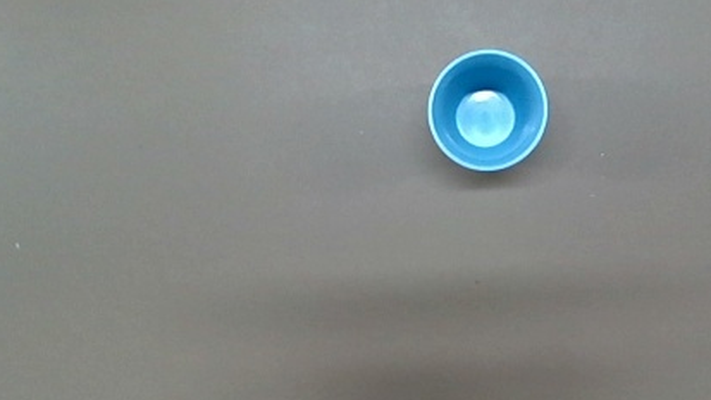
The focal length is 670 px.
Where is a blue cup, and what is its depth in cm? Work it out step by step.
Position in the image: (488, 99)
Edge pixels: (488, 50), (488, 169)
Size in pixels = 169 − 50 = 119 px
True size ≈ 8.9 cm
Distance = focal length × true size / size in pixels = 670 × 8.9 / 119 = 50.1 cm
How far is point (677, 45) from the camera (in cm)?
53.3
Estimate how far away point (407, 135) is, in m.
0.551
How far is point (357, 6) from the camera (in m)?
0.534
